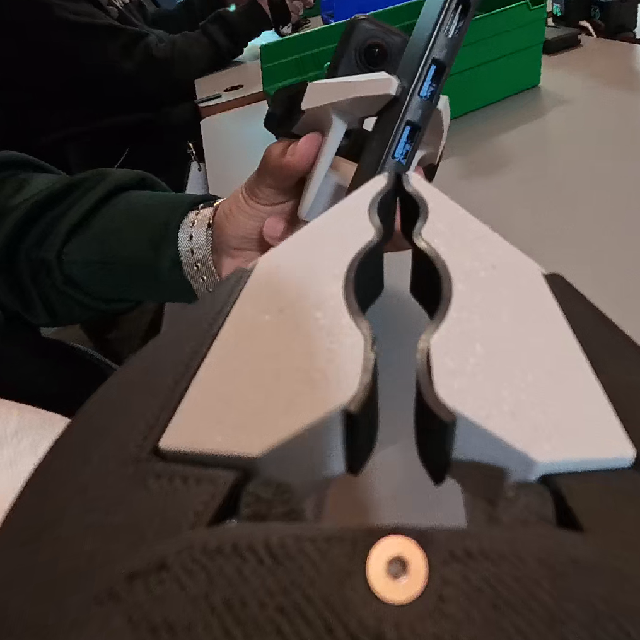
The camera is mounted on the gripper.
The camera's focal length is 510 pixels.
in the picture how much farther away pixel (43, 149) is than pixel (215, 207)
by 28.7 inches
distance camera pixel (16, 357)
Roughly 14.3 inches.
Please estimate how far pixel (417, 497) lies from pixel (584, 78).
About 20.9 inches.
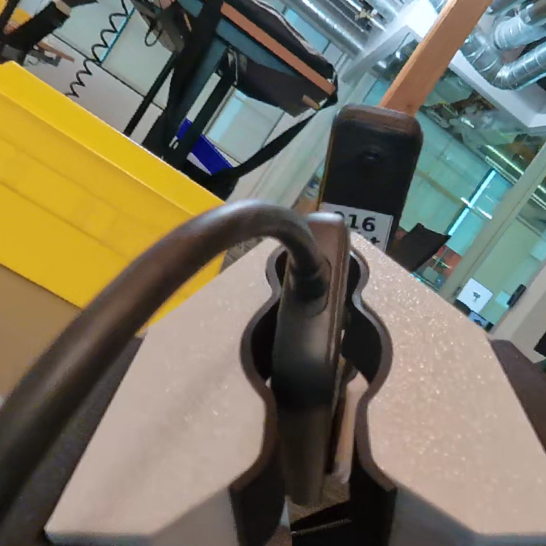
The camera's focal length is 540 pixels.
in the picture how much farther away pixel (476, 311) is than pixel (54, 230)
by 160.4 inches
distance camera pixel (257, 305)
Roughly 4.1 inches.
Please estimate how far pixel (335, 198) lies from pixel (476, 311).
About 178.8 inches.
